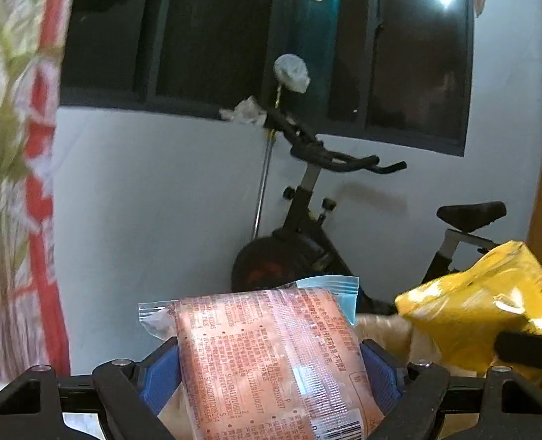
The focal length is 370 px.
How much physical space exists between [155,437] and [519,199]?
4.685ft

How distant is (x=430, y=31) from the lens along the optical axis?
1.369m

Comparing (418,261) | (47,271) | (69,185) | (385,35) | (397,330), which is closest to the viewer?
(397,330)

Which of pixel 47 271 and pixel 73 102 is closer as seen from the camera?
pixel 47 271

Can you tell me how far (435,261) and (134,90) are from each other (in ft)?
4.060

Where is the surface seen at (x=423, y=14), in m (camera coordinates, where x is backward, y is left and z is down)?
(-1.381, -0.678, -0.947)

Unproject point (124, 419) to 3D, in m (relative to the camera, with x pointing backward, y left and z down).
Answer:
(-0.065, 0.031, 0.042)

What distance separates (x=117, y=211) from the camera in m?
1.140

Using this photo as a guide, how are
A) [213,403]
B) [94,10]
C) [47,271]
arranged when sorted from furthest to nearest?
1. [94,10]
2. [47,271]
3. [213,403]

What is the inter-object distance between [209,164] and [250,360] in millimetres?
1391

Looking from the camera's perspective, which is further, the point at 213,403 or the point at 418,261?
the point at 418,261

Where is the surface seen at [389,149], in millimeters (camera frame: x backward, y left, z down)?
(-1442, -483, -295)

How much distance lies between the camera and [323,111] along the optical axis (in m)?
1.778

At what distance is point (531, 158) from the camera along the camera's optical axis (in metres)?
1.092

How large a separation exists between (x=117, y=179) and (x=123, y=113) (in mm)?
218

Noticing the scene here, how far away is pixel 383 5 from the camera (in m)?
1.495

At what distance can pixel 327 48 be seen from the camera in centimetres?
175.3

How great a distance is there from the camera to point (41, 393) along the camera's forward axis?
0.069 m

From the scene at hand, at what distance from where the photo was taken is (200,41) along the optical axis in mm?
1489

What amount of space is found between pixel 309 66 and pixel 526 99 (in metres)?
1.096

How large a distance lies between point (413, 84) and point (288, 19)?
2.580ft

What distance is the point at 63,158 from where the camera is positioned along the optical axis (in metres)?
0.939

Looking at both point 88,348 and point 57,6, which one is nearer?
point 57,6
